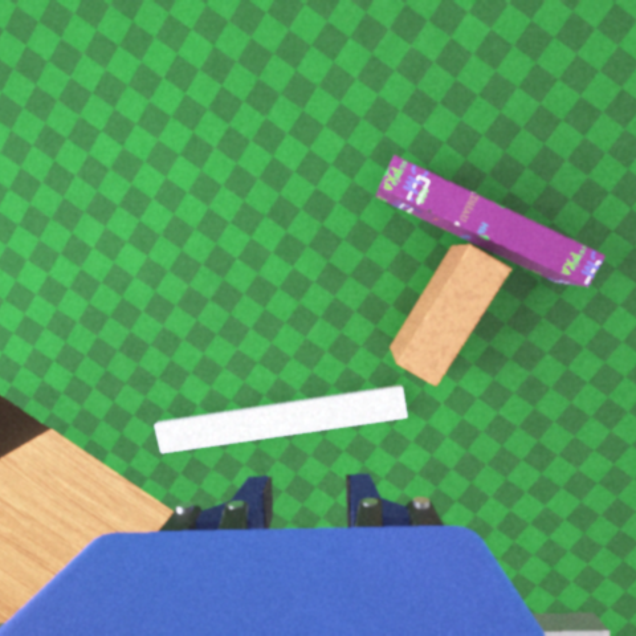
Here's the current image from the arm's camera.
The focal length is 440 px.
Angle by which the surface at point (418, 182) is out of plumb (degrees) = 90
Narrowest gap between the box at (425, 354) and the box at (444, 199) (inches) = 0.3
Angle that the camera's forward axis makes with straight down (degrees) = 9
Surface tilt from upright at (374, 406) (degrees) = 90
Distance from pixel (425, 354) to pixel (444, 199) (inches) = 3.2
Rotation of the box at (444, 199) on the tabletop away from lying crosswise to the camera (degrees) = 25
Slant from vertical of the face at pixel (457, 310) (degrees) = 90
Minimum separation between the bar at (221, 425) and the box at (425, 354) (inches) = 0.7
